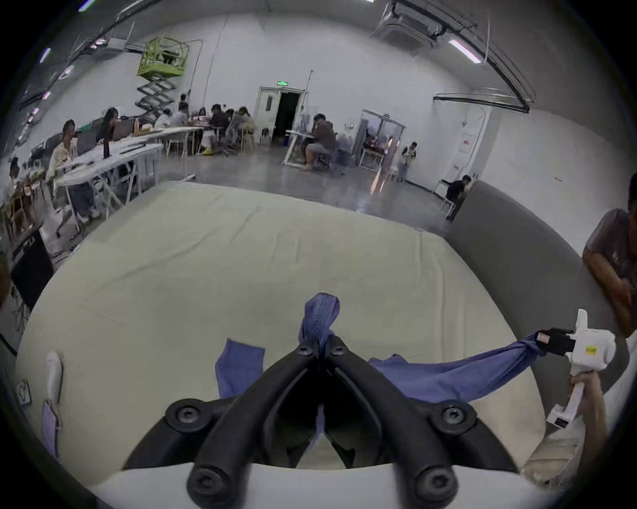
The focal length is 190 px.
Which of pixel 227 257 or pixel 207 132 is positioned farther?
pixel 207 132

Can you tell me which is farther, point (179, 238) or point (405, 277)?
point (405, 277)

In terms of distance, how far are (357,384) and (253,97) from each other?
7.129m

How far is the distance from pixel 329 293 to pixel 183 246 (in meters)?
0.510

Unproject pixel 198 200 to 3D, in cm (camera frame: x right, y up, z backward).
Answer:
(-59.8, 27.4, -79.5)

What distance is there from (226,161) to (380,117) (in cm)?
528.4

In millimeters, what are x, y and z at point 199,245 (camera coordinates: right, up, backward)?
(-407, 34, -561)

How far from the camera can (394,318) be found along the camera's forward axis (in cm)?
52.3

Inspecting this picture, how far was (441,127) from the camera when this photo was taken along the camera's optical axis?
5180 mm

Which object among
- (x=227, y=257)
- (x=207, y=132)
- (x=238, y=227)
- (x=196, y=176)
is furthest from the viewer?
(x=207, y=132)

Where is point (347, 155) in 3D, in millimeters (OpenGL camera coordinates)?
(874, 3044, -5237)

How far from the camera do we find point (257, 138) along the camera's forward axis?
17.126 feet

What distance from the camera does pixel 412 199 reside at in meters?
4.558

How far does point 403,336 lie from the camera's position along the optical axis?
0.473m

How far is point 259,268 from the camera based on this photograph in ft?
1.819

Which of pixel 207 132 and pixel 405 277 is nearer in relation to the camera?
pixel 405 277

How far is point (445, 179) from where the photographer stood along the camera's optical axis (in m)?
6.271

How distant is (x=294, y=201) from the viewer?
3.338 ft

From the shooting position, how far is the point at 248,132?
4.115m

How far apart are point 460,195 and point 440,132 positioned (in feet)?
12.808

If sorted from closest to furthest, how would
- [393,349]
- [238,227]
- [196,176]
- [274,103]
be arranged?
[393,349] → [238,227] → [196,176] → [274,103]

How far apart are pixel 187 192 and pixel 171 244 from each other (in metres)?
0.492

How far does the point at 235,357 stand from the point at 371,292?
440 mm
